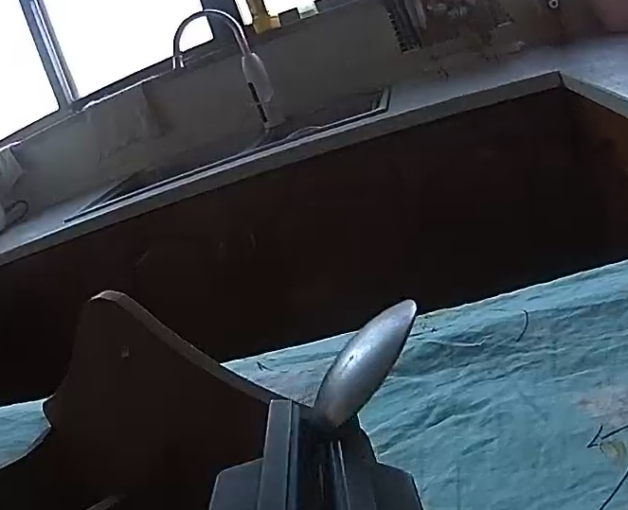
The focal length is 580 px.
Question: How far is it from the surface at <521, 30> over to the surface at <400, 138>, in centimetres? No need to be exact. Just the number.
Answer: 53

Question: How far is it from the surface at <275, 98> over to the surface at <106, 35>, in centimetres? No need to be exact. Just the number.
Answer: 73

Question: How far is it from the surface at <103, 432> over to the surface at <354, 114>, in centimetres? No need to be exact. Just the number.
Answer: 111

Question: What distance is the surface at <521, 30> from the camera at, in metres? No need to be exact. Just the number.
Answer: 1.29

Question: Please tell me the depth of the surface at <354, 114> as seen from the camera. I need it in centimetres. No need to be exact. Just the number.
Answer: 121

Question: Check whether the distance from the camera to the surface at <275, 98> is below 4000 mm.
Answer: Yes

